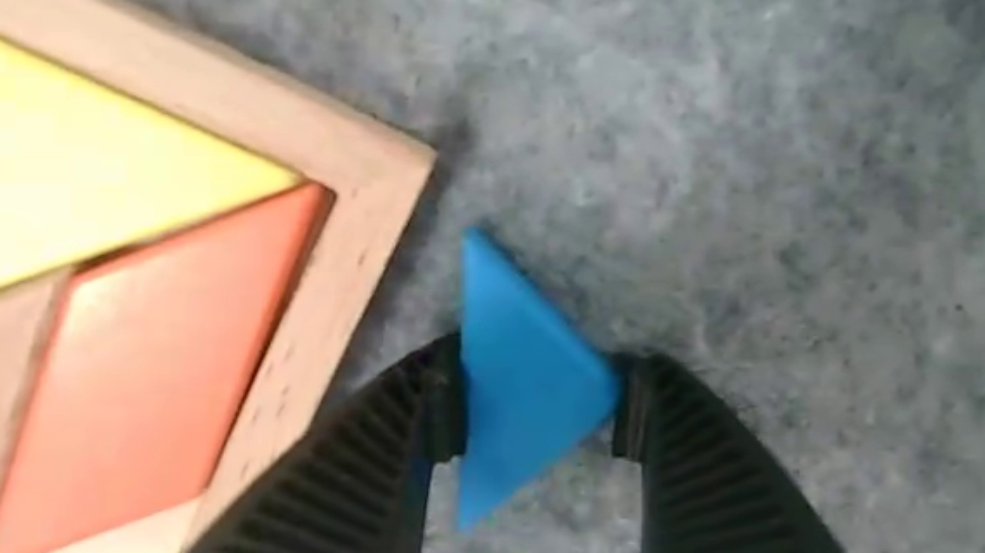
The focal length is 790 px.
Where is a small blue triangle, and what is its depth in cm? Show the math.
Position in the image: (517, 378)
Edge pixels: (464, 378), (617, 379)
Size in pixels = √((617 − 464)² + (379 − 378)²) = 153 px
Physical size ≈ 2.3 cm
Depth = focal length × physical size / size in pixels = 790 × 2.3 / 153 = 11.9 cm
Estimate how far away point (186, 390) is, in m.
0.110
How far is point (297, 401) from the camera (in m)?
0.112
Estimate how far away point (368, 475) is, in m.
0.093
